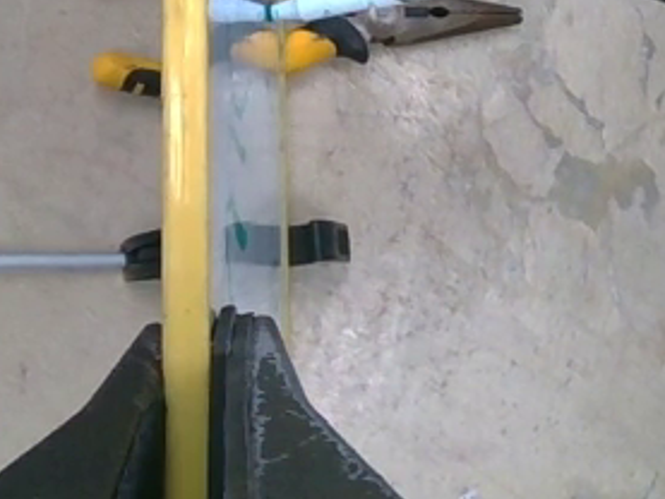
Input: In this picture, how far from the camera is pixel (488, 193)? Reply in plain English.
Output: The image puts pixel (488, 193) at a depth of 15.1 inches.
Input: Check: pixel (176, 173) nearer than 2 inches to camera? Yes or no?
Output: no
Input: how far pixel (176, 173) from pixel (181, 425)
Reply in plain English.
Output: A string stretched from pixel (176, 173) to pixel (181, 425) would measure 1.2 inches.
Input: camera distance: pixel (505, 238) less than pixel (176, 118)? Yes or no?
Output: no
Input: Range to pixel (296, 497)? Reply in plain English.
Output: Pixel (296, 497) sits 3.4 inches from the camera.
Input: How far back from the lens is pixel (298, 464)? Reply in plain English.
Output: The estimated depth of pixel (298, 464) from the camera is 3.7 inches.
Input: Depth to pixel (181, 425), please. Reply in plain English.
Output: Pixel (181, 425) lies at roughly 4.4 inches from the camera.
